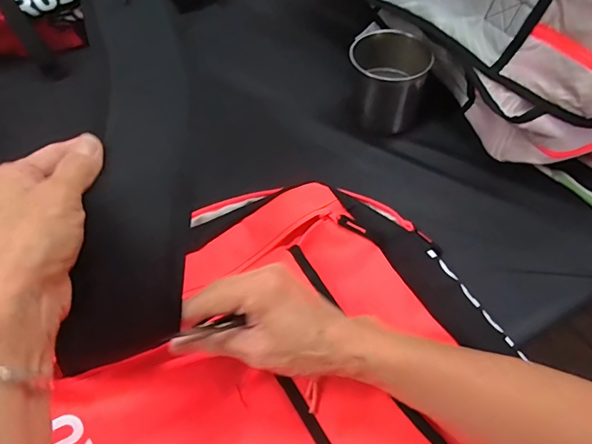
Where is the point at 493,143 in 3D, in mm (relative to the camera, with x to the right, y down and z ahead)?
(243, -97, 510)

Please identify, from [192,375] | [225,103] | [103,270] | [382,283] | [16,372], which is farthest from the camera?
[225,103]

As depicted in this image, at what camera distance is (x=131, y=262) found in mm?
277

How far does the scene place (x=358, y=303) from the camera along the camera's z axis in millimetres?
402

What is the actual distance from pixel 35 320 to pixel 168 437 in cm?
15.6

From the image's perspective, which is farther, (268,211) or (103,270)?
(268,211)

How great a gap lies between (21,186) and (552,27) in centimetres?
49.0

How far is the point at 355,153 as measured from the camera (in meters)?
0.552

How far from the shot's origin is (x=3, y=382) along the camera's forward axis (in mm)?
206

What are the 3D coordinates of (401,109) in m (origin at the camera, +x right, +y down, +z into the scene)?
(0.138, -0.147, 0.547)

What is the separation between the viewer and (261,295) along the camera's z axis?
0.283 metres

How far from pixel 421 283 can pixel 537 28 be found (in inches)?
11.86

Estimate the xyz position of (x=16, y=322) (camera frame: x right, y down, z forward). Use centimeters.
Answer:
(-14.0, 5.0, 21.8)

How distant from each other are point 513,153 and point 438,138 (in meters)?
0.101

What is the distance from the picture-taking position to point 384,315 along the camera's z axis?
395mm

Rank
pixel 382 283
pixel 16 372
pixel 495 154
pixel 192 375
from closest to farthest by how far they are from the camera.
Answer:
pixel 16 372
pixel 192 375
pixel 382 283
pixel 495 154

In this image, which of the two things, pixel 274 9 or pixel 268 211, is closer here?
pixel 268 211

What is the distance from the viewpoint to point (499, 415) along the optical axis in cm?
28.0

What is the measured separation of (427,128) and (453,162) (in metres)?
0.068

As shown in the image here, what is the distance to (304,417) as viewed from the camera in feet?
1.106

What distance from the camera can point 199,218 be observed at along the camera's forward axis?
0.455 m

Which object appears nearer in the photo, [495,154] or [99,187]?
[99,187]

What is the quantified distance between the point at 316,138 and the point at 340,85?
116 millimetres
